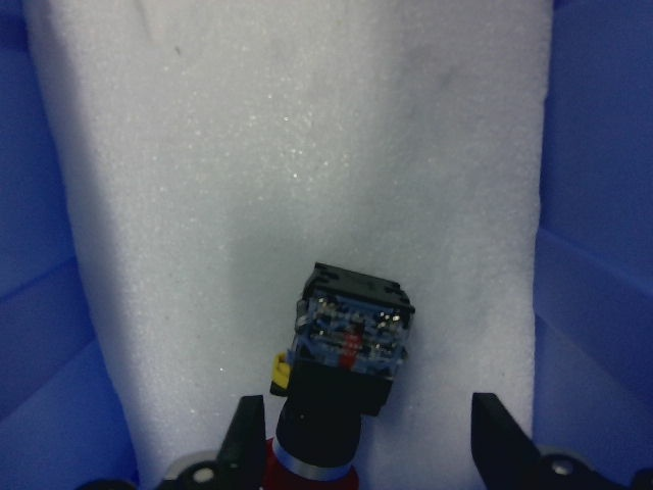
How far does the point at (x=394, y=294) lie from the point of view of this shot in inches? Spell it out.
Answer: Six inches.
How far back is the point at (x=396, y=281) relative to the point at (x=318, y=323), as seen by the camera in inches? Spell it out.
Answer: One inch.
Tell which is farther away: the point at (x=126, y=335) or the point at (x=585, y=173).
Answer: The point at (x=126, y=335).
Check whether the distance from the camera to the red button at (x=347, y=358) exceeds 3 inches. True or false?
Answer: True.
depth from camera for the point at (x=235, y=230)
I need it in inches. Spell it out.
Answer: Seven inches.
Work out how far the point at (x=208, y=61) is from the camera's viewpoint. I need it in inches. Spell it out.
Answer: Six inches.
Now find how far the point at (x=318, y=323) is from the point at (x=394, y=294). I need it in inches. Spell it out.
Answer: One inch.
